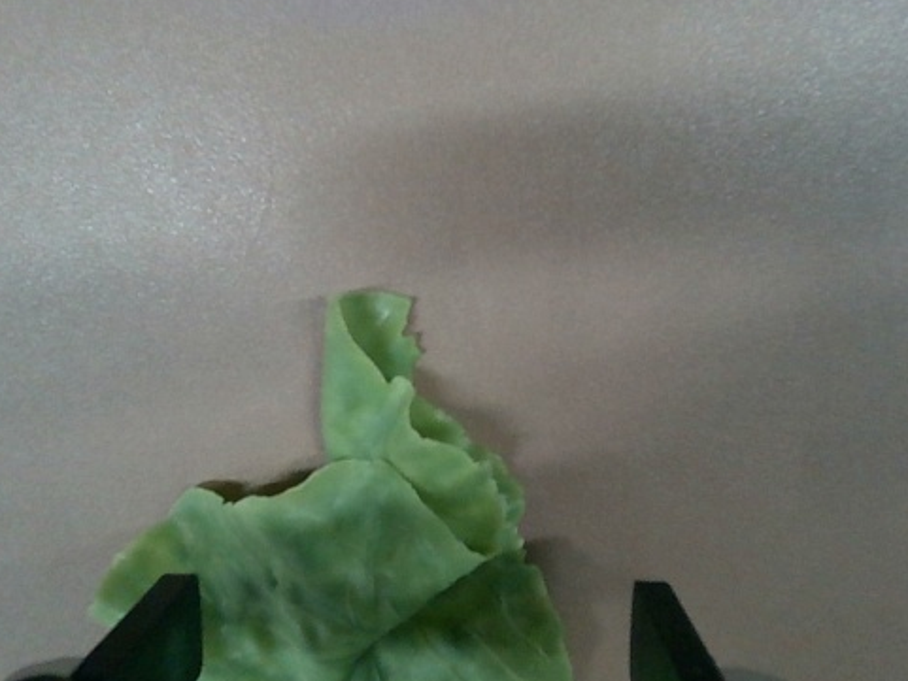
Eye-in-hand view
What is the fingertip distance to the wrinkly light green lettuce leaf at [384, 623] (centimeters)? Answer in JSON.
=> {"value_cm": 0.9}
